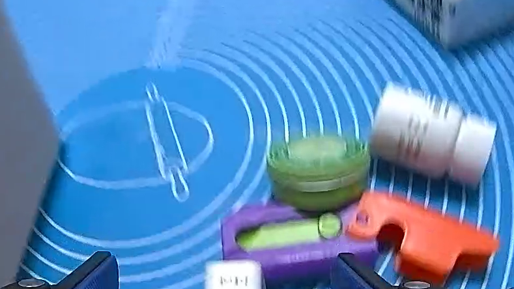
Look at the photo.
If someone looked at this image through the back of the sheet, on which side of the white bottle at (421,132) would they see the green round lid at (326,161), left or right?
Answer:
right
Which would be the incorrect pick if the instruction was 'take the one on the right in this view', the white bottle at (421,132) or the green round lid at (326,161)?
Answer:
the green round lid
